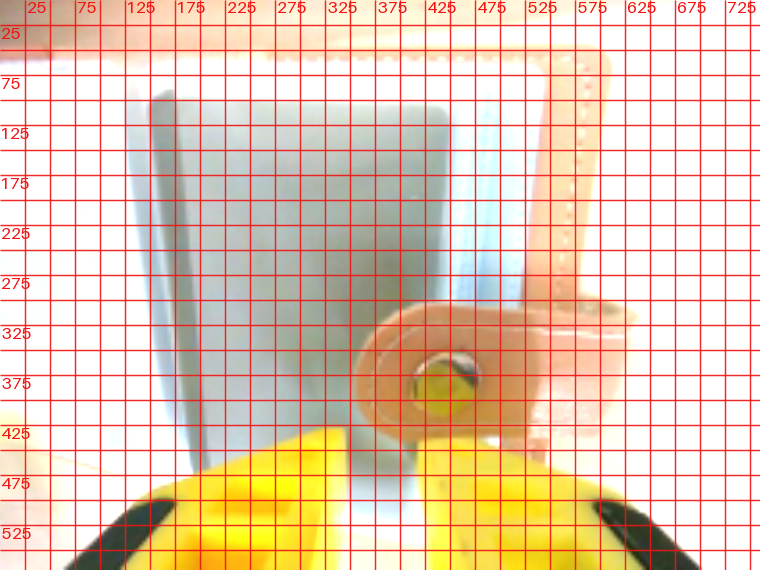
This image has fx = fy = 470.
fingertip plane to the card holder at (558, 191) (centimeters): 1
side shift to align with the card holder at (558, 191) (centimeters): 3 right
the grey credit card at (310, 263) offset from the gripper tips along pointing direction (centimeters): 1
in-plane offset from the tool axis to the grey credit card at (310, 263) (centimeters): 1 left, 4 up
